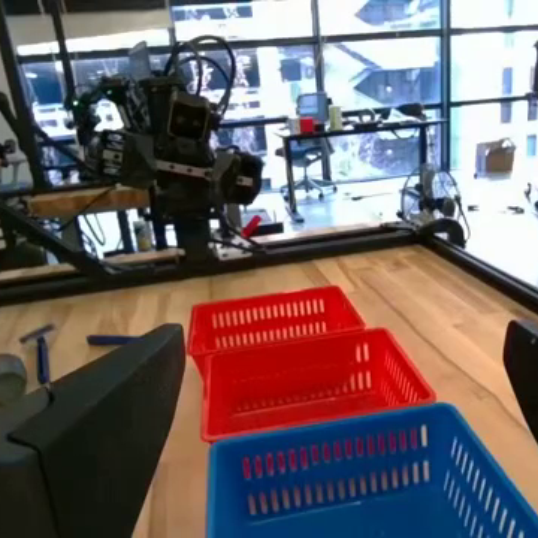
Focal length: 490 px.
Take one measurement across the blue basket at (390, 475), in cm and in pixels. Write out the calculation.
Real size ≈ 15.3 cm
Edge pixels: (209, 470), (501, 470)
Size in the image = 501 - 209 = 292 px
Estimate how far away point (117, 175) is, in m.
0.538
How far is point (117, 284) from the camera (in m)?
0.721
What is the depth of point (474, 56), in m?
4.045
